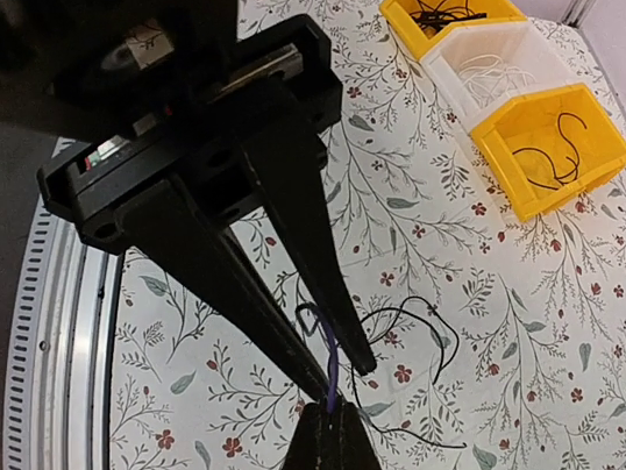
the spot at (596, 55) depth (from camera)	56.3 centimeters
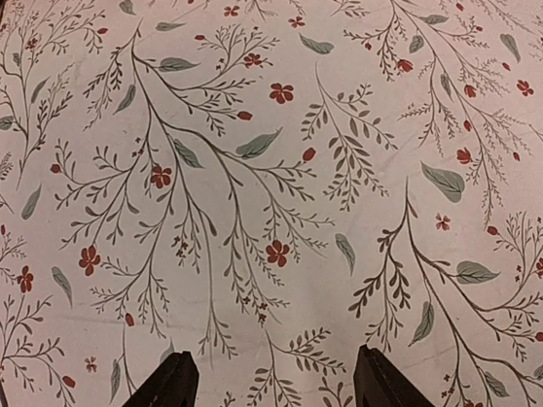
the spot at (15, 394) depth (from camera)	17.0 centimeters
